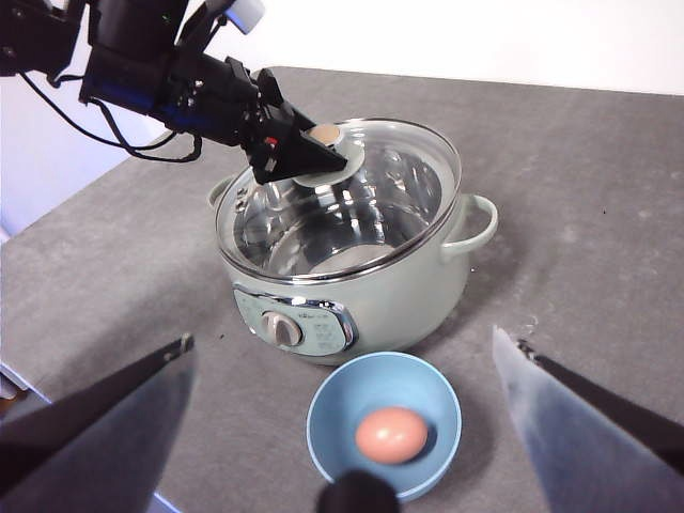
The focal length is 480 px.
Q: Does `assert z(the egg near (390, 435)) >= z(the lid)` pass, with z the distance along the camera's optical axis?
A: no
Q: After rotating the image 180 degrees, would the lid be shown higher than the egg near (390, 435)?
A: no
